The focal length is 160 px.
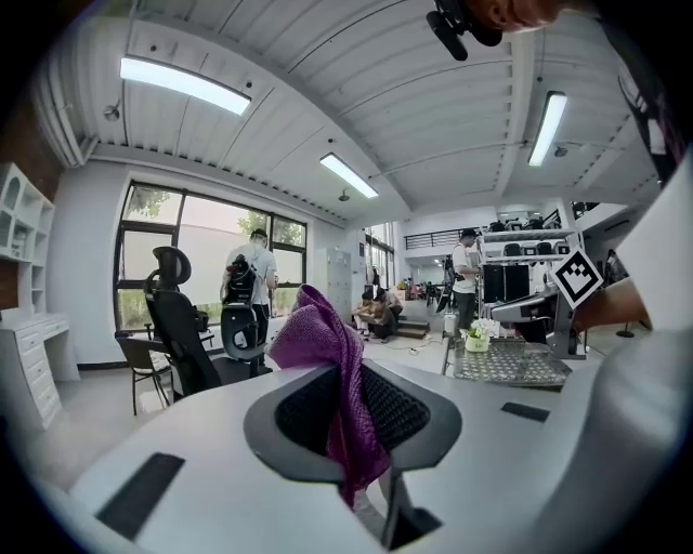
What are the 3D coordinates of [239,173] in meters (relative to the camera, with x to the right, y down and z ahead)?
(-1.737, -1.714, 2.144)

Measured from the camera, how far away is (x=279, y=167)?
2.159 m

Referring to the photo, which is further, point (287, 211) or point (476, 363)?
point (287, 211)

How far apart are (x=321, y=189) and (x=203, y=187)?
2054 millimetres

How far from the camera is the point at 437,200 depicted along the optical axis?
3.130 m

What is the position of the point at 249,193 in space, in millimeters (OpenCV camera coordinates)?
(-1674, -1480, 2428)

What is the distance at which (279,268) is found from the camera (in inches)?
129.21

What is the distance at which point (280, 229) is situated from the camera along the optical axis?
10.825 ft

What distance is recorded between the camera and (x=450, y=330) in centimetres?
274.2

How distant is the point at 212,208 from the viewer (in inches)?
86.33

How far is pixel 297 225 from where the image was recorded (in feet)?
11.915

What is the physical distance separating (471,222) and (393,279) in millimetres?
3498

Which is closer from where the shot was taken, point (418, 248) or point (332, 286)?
point (332, 286)

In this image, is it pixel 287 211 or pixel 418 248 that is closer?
pixel 287 211

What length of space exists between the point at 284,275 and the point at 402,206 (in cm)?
305.7

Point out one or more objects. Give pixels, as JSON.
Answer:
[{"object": "cloth", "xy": [322, 356]}]

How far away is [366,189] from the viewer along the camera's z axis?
2.378m

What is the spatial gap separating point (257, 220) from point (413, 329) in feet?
12.409
